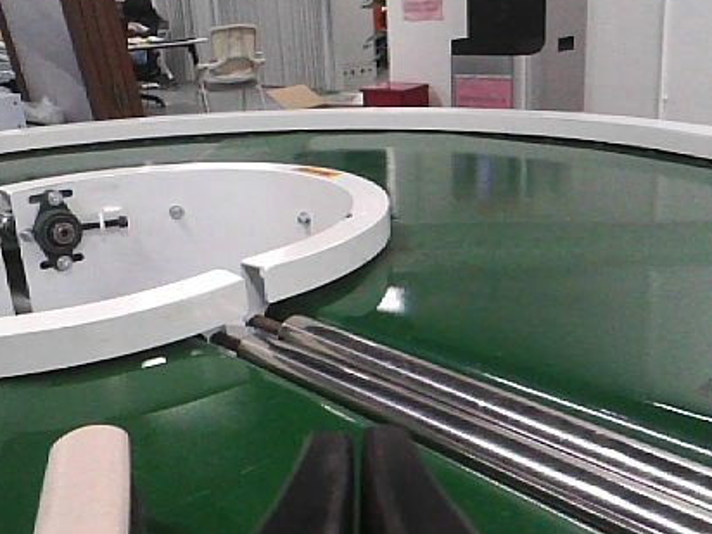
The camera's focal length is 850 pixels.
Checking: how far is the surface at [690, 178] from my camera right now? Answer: Measured from the camera, the surface at [690, 178] is 1.102 meters away.
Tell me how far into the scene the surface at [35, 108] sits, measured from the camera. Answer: The image puts the surface at [35, 108] at a depth of 2.236 meters.
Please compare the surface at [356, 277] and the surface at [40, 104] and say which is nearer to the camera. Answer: Depth-wise, of the surface at [356, 277] and the surface at [40, 104], the nearer is the surface at [356, 277].
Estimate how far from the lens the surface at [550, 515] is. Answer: Looking through the camera, the surface at [550, 515] is about 0.426 meters away.
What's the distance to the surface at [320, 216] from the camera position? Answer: The distance between the lens and the surface at [320, 216] is 1.053 meters.
